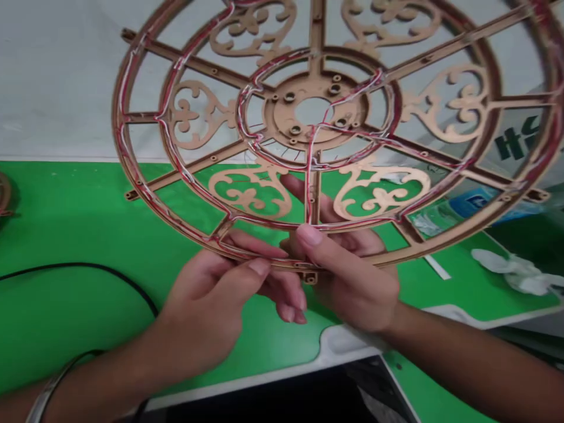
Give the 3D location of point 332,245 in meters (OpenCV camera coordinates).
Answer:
(0.028, 0.026, 0.113)

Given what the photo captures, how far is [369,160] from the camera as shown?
122 mm

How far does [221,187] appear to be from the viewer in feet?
0.37

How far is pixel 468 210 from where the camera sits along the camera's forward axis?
29.2cm

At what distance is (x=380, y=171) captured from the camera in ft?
0.40

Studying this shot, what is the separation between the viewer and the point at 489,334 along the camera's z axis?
221mm

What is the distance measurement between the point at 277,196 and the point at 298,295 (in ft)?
0.26

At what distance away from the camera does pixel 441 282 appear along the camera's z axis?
0.967ft

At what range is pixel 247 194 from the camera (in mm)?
116

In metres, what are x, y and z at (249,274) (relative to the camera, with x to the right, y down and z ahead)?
(-0.017, 0.043, 0.094)

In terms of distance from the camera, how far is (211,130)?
11.2 centimetres

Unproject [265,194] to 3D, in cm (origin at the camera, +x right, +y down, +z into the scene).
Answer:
(-1.1, -1.4, 11.7)

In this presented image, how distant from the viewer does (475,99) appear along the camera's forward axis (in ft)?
0.41
